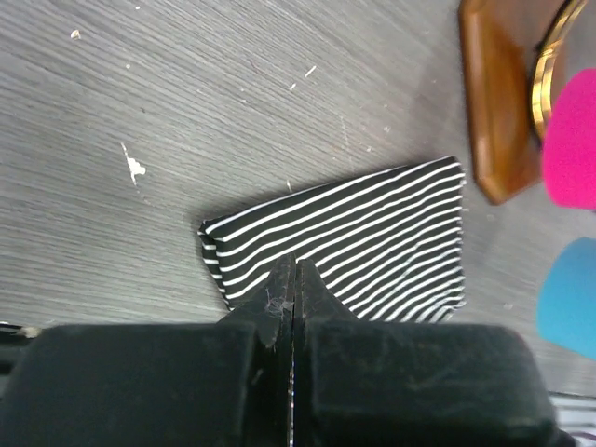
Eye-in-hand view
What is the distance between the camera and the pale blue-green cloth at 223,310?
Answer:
There isn't a pale blue-green cloth in this view.
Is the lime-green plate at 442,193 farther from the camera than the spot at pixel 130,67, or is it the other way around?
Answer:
I'd need a view that shows the lime-green plate, and this one doesn't.
